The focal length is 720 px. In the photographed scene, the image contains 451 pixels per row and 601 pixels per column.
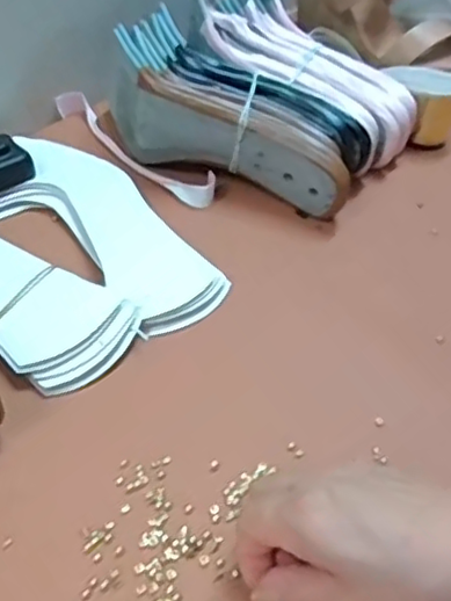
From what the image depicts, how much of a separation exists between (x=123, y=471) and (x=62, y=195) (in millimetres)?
232

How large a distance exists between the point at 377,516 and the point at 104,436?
16.9 cm

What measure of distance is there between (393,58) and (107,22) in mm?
272

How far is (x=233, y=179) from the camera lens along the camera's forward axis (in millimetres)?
573

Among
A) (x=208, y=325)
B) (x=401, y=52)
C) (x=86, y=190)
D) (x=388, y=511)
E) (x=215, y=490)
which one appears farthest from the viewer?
(x=401, y=52)

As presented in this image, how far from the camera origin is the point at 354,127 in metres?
0.560

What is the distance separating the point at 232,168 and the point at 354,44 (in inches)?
9.48

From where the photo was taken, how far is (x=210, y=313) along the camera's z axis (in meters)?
0.470

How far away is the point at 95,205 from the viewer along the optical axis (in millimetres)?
518

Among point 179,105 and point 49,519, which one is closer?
point 49,519

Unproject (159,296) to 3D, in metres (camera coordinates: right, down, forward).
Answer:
(-0.043, -0.003, 0.459)

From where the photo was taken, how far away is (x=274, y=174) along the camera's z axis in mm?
548

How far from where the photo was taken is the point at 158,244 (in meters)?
0.500

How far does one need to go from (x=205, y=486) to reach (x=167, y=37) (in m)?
0.378

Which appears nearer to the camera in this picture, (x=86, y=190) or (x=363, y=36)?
(x=86, y=190)

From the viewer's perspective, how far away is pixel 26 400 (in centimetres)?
40.8

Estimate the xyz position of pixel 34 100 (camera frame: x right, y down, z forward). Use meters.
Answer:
(-0.169, -0.177, 0.628)

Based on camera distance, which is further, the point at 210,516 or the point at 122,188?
the point at 122,188

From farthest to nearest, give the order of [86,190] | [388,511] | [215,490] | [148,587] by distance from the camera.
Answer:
[86,190]
[215,490]
[148,587]
[388,511]

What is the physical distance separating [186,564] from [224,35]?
436 millimetres

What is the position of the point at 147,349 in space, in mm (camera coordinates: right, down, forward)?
(-48, 30, 443)

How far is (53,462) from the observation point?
1.255ft

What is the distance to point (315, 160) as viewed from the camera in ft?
1.717
